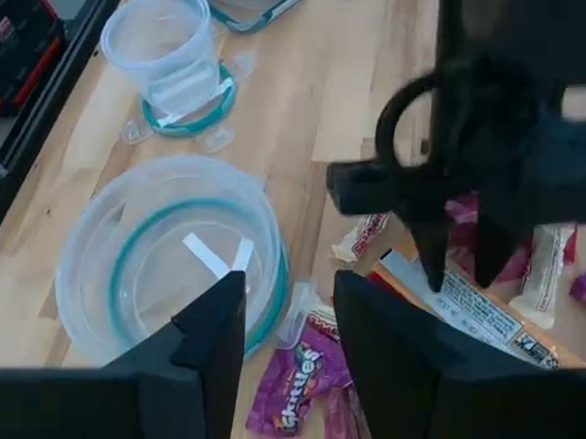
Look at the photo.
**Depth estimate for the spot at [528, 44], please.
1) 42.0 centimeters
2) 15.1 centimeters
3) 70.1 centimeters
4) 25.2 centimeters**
2

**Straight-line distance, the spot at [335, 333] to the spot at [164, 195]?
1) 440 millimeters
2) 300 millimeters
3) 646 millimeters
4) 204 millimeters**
4

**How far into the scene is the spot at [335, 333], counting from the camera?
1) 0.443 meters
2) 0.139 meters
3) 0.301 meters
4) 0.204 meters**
3

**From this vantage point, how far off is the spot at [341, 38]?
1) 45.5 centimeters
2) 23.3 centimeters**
1

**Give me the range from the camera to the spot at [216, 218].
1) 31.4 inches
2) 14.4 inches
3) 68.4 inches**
2

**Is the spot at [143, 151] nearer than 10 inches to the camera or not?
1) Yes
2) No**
2

